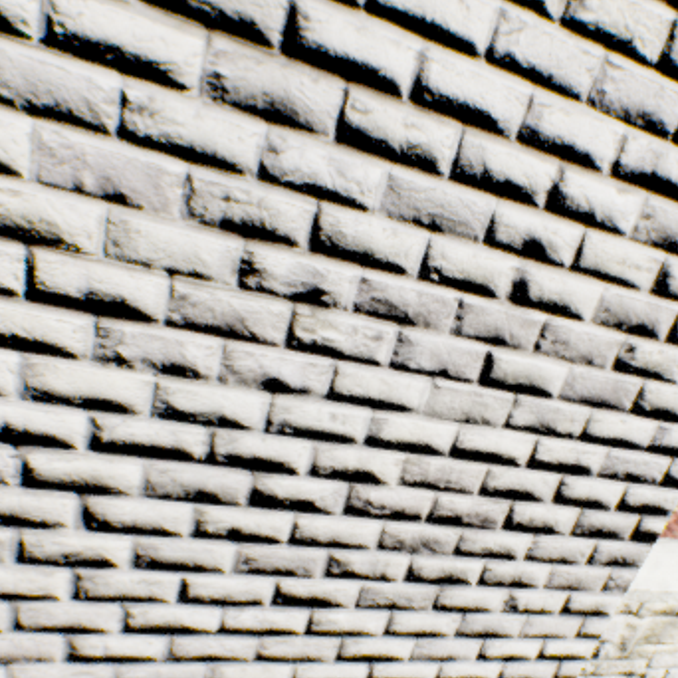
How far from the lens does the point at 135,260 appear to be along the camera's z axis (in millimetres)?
1425

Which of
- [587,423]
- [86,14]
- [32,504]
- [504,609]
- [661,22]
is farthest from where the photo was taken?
[504,609]

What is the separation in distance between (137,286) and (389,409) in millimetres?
645

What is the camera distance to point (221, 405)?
1.57 m

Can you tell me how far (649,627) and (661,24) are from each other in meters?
2.20

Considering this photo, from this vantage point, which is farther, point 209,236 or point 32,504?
point 32,504

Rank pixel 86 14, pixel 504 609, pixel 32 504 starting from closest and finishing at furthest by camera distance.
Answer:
pixel 86 14, pixel 32 504, pixel 504 609

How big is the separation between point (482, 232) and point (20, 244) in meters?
0.95

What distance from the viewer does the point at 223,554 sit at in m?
1.75

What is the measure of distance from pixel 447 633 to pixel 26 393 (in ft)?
4.70

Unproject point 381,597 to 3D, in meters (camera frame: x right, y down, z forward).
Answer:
(0.13, 0.81, 1.90)

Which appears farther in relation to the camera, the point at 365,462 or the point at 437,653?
the point at 437,653

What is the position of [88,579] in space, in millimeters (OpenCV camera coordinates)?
(-639, 637, 1715)

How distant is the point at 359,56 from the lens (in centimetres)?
133

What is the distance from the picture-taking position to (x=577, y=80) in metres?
1.39

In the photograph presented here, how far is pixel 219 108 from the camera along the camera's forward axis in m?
1.34

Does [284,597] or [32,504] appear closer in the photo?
[32,504]

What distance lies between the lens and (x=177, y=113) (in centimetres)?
133

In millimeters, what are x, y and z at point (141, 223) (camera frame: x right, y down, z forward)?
(-378, -219, 1398)

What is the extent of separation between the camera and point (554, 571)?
198 cm

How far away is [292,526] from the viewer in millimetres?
1742

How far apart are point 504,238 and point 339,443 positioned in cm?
66

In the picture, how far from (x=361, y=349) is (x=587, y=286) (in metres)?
0.60
